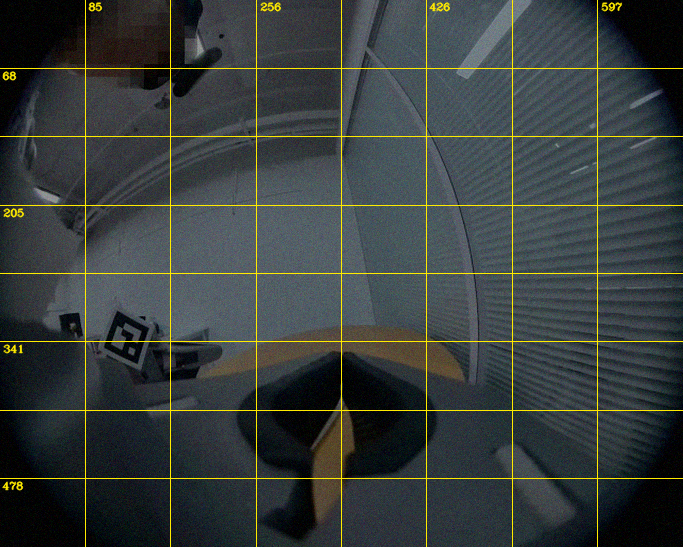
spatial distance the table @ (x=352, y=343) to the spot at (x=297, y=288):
3.6 feet.
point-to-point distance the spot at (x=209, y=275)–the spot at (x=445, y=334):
7.3 feet.
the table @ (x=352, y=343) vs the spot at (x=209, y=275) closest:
The table @ (x=352, y=343).
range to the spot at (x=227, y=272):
5.3 feet.
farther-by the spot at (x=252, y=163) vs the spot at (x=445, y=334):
3.8 feet.
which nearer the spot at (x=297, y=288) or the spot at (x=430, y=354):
The spot at (x=430, y=354).
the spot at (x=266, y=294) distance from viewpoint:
5.4 feet.
